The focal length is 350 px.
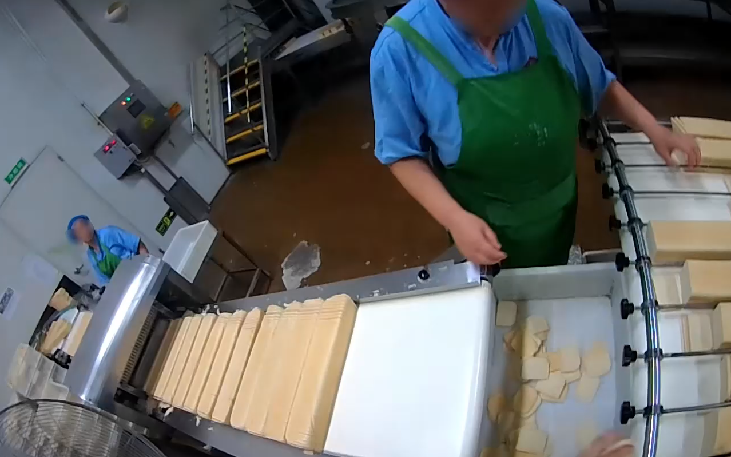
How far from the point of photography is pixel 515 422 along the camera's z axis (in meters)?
0.728

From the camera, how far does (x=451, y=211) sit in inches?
28.53

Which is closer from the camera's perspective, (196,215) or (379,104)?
(379,104)

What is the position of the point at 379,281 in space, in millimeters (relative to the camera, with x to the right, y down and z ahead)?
(36, 137, 900)

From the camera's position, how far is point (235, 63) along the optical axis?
3.664 m

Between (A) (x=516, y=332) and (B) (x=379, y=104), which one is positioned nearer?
(B) (x=379, y=104)

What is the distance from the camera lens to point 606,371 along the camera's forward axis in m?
0.705

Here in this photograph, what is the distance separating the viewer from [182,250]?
2110mm

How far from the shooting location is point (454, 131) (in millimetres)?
633

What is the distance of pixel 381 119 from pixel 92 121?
3763 millimetres

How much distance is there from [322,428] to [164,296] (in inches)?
44.98

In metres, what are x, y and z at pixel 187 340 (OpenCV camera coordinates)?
(-0.694, 0.430, 1.199)

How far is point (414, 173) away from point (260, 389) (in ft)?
2.180

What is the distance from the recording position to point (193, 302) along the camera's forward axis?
4.489 feet

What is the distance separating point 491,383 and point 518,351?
0.361 feet

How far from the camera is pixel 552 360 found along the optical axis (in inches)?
30.94

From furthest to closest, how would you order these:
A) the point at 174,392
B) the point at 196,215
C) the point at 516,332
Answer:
the point at 196,215 → the point at 174,392 → the point at 516,332

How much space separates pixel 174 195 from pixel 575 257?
394.6cm

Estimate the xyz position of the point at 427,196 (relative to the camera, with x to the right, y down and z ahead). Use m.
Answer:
(0.134, -0.069, 0.755)

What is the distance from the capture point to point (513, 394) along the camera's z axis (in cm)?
77.2

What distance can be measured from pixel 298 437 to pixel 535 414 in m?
0.595

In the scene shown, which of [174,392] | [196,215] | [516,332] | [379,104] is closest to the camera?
[379,104]
